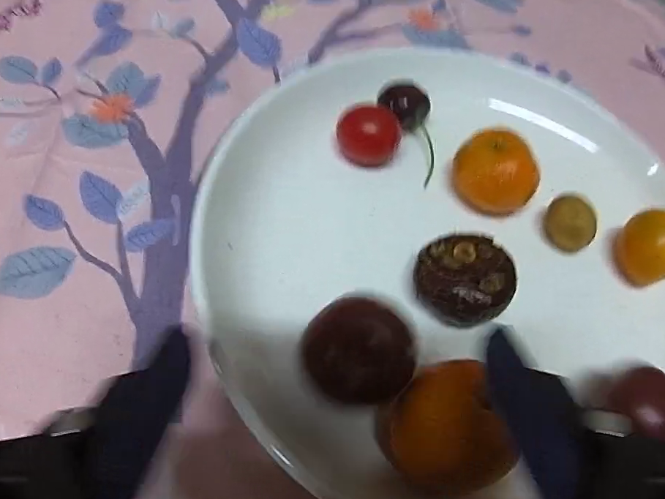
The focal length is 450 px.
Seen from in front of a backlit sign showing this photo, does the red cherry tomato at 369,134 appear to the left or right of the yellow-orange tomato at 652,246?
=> left
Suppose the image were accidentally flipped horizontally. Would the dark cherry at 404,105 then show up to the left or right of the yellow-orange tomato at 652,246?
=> right
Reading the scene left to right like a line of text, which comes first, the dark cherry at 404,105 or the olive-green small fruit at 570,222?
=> the dark cherry
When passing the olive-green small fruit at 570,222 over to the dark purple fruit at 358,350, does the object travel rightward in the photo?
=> no
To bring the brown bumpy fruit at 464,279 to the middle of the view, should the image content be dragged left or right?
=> left
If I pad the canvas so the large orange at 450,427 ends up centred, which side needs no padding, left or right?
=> left
